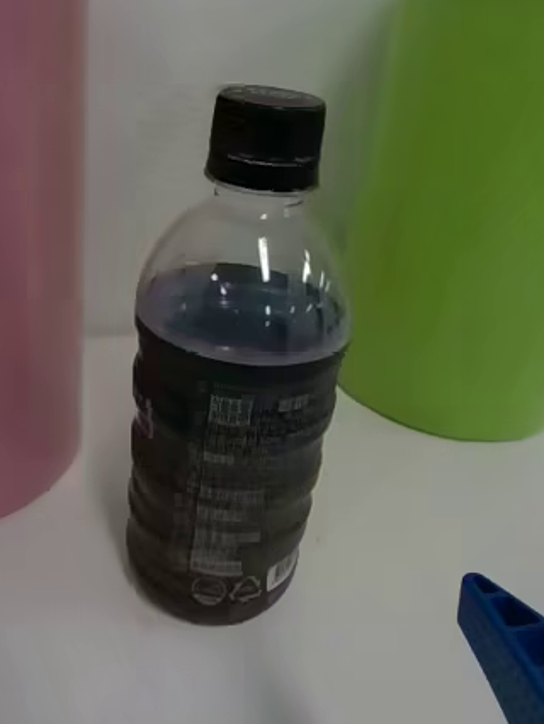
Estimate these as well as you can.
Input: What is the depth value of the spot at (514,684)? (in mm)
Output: 126 millimetres
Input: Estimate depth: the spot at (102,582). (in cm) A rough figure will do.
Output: 26 centimetres
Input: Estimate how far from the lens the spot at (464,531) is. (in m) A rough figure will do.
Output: 0.32 metres
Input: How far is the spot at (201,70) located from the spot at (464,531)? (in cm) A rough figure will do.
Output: 28 centimetres
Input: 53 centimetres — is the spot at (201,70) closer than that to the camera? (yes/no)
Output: yes
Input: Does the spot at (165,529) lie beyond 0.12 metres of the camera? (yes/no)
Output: yes
